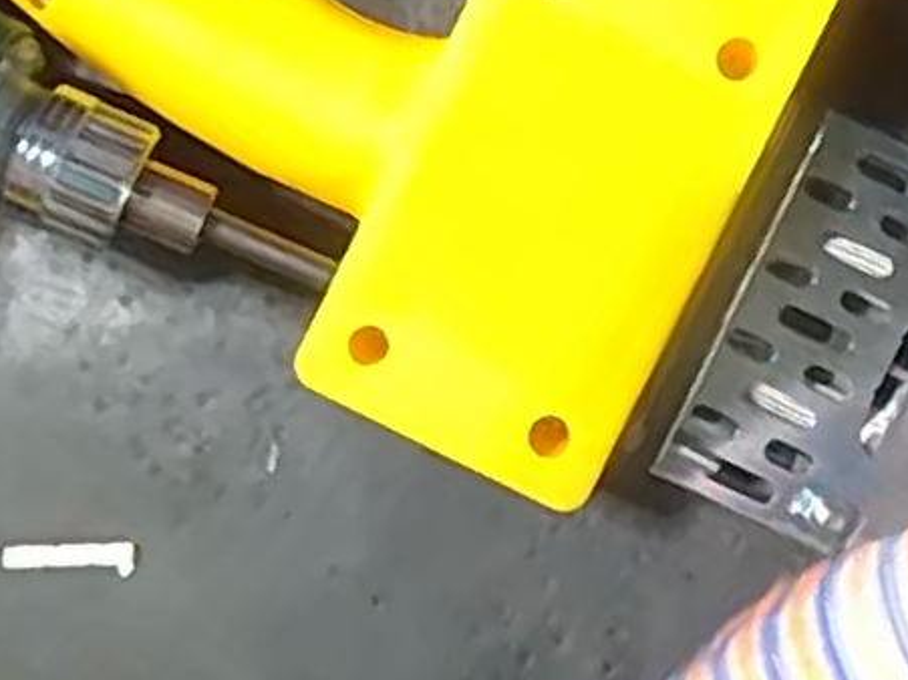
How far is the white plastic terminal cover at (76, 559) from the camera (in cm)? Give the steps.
Opposite edges: (0, 560), (137, 560)
Physical span ~ 2.9 cm
Span in the image = 137 - 0 = 137 px
Focal length ~ 1310 px
Depth = focal length * physical span / span in the image = 1310 * 2.9 / 137 = 27.7 cm
